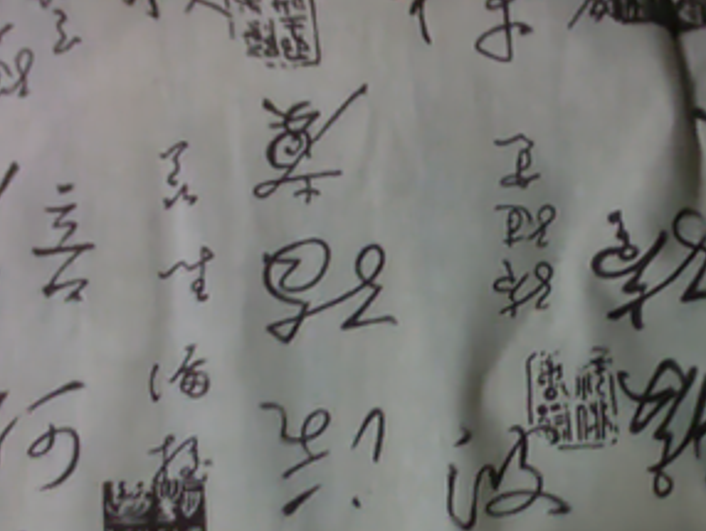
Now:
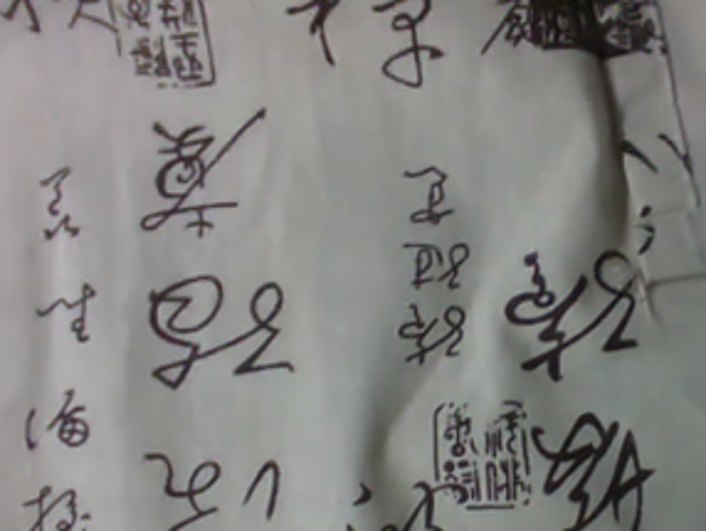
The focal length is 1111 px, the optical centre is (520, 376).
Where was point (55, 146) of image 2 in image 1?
[173, 122]
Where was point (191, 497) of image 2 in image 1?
[304, 443]
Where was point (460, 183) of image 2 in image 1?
[546, 149]
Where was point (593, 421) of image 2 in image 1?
[674, 365]
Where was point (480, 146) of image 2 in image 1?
[565, 115]
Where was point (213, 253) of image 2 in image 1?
[320, 217]
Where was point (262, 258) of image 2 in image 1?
[365, 221]
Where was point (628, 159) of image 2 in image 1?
[701, 124]
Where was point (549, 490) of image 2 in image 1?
[635, 429]
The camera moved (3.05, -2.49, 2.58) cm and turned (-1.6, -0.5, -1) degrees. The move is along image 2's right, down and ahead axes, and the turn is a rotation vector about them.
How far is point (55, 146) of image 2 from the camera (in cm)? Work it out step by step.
Match in image 1: (173, 122)
Lens distortion: small
Corrected for the turn = (173, 122) rotated by (1.6, 0.5, 1) degrees = (186, 84)
Disparity in x = 186 - 55 = 131 px
Pixels from centre = 186 - 520 = -334 px
Depth = (focal length · move right - pixels from centre · move ahead) / disparity = (1111 · 3.05 - (-334) · 2.58) / 131 = (3388.55 - (-861.72)) / 131 = 4250.27 / 131 = 32.4 cm
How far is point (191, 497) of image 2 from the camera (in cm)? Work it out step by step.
Match in image 1: (304, 443)
Lens distortion: small
Corrected for the turn = (304, 443) rotated by (1.6, 0.5, 1) degrees = (313, 408)
Disparity in x = 313 - 191 = 122 px
Pixels from centre = 313 - 520 = -207 px
Depth = (focal length · move right - pixels from centre · move ahead) / disparity = (1111 · 3.05 - (-207) · 2.58) / 122 = (3388.55 - (-534.06)) / 122 = 3922.61 / 122 = 32.2 cm
